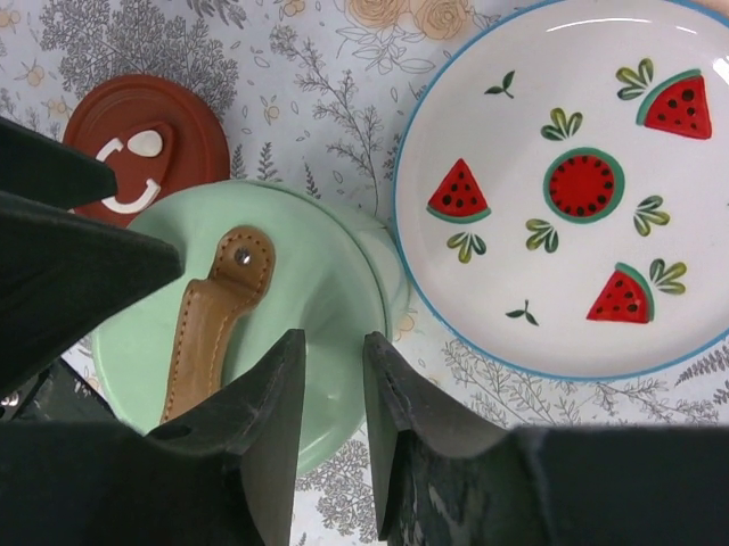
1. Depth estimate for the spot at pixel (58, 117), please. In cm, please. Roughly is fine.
Approximately 33 centimetres.
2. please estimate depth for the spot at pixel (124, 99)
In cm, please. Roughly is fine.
Approximately 31 centimetres.
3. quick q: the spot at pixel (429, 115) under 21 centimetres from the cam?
No.
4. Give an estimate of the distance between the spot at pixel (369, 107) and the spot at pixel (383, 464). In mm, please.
Approximately 248 millimetres.
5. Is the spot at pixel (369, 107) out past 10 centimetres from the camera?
Yes.
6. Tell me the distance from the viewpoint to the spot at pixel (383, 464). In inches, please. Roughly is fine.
Approximately 4 inches.
